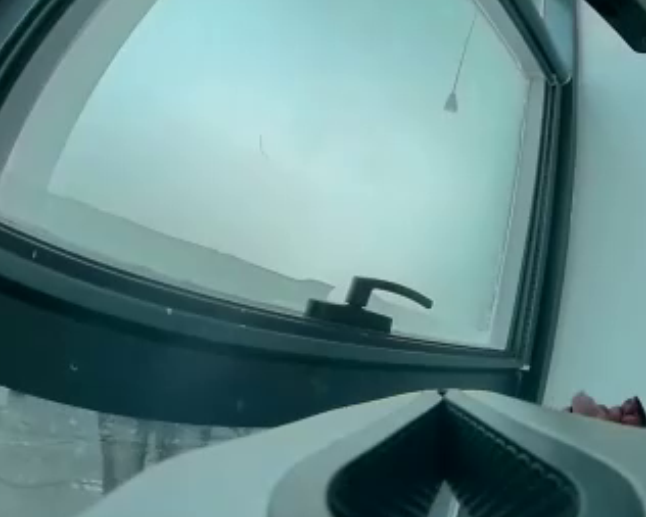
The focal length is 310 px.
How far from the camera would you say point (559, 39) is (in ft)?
2.106

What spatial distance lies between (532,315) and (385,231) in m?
0.373

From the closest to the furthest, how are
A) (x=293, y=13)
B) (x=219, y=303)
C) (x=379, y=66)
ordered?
(x=219, y=303), (x=293, y=13), (x=379, y=66)

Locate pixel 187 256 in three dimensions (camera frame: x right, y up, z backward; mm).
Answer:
(-133, 1, -315)

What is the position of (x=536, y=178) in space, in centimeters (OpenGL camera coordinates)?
(47.3, 18.6, -57.3)

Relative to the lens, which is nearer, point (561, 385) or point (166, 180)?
point (166, 180)

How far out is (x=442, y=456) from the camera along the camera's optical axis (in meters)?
0.094

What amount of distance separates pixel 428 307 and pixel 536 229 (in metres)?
0.361

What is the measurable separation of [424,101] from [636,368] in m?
0.645

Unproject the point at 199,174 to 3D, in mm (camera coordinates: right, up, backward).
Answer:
(-126, 81, -315)

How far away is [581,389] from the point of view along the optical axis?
45.1 centimetres

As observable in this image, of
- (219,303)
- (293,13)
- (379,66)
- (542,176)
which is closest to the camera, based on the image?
(219,303)

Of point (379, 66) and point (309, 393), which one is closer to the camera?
point (309, 393)

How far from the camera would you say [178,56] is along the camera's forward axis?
292 mm

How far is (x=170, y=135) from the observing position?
299 millimetres

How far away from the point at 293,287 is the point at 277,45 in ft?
0.929

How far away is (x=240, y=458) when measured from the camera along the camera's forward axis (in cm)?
7.5

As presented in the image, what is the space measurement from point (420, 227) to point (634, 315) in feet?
1.558

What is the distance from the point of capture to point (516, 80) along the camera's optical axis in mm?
610

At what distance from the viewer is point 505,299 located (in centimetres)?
57.0

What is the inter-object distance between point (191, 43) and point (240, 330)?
0.288 meters

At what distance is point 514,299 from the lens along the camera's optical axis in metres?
0.555

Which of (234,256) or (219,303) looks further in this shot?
(234,256)
